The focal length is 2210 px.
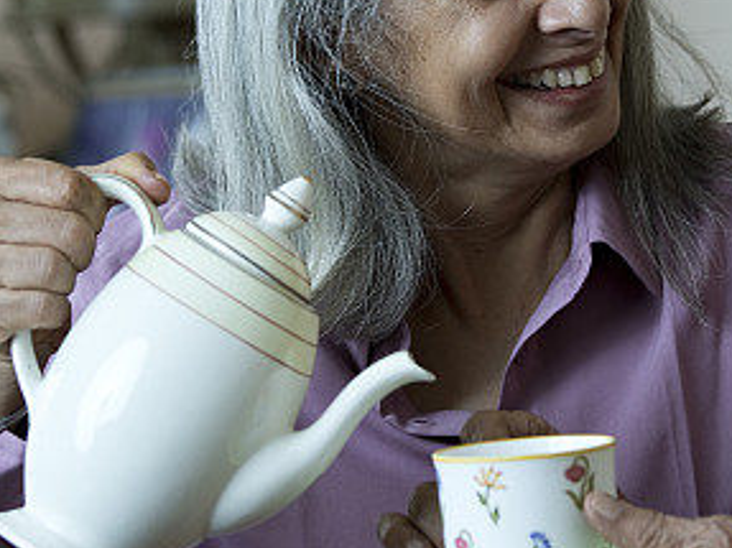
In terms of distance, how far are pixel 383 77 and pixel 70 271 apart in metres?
0.31

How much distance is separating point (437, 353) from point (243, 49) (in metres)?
0.22

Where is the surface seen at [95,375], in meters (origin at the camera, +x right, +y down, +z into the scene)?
(-0.12, 0.05, 1.01)

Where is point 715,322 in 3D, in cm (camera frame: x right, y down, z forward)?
(21, 3, 135)

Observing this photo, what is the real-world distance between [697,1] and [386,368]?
1070mm

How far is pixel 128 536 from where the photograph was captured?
1017 mm

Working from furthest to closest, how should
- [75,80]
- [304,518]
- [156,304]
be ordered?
1. [75,80]
2. [304,518]
3. [156,304]

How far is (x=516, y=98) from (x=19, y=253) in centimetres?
34

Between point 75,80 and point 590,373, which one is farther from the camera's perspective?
point 75,80

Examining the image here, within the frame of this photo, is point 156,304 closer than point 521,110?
Yes

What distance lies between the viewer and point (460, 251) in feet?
4.62

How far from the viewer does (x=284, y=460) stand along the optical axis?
102 cm

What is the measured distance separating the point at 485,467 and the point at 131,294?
0.18 meters

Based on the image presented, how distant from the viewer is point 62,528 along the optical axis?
1.03 meters

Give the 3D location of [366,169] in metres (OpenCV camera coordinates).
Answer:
(0.00, -0.06, 1.37)

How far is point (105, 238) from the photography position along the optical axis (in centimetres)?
138

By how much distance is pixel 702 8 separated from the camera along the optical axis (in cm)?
200

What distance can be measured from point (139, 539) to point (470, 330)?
42 centimetres

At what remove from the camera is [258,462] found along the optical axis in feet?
3.35

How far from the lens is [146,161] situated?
3.81 ft

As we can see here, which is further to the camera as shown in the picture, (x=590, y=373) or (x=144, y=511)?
(x=590, y=373)

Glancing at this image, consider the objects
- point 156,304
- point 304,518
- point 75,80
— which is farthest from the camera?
point 75,80

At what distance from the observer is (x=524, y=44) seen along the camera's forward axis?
130 cm
